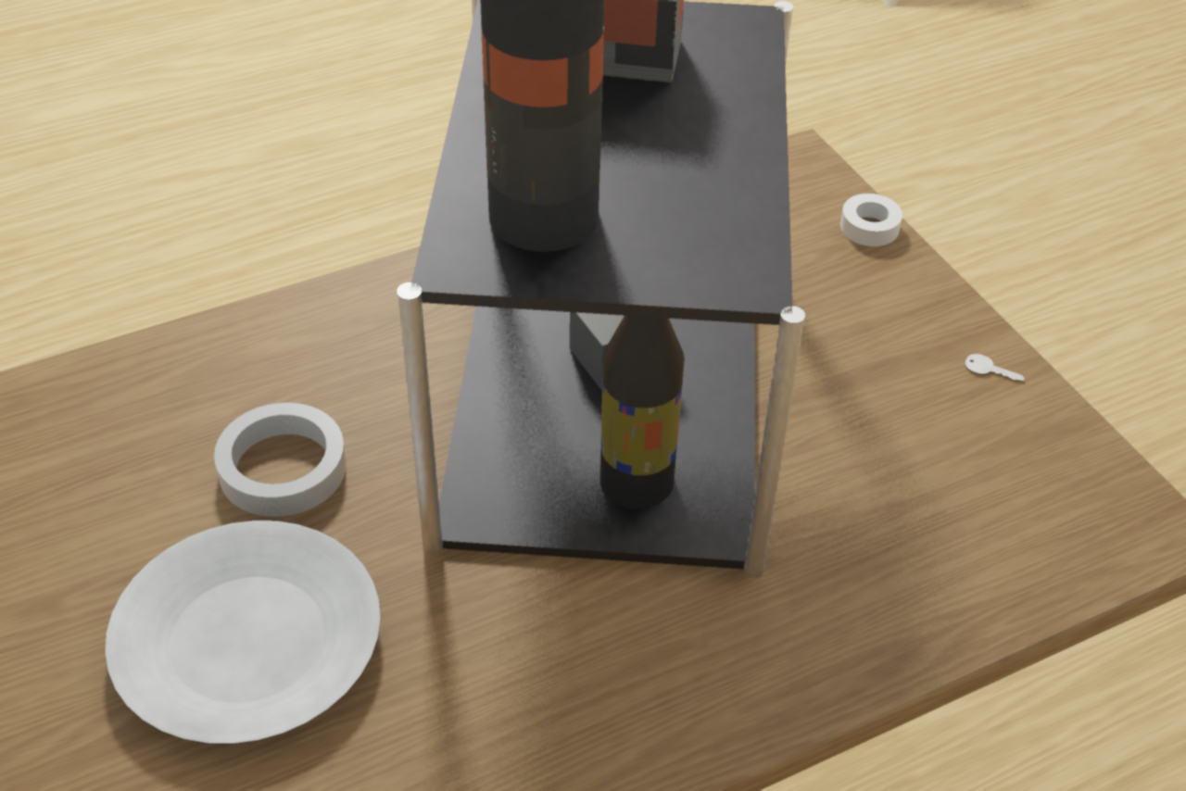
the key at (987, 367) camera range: 52.3 in.
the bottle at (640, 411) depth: 44.1 in.
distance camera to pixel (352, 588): 44.7 in.
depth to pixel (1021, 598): 45.6 in.
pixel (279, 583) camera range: 45.3 in.
